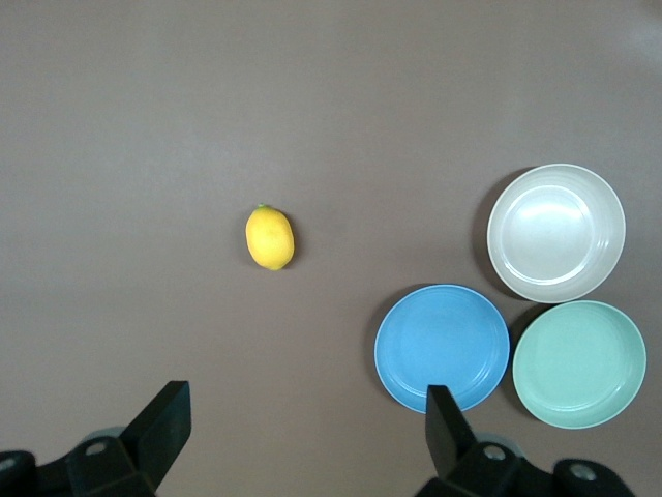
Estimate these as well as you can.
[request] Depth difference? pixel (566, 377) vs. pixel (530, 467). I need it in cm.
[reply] roughly 49.4 centimetres
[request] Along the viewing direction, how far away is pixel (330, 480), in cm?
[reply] roughly 62.9 centimetres
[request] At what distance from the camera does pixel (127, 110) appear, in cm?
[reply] roughly 56.6 centimetres
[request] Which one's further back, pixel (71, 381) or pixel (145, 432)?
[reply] pixel (71, 381)
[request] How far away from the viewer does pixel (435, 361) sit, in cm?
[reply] roughly 60.1 centimetres
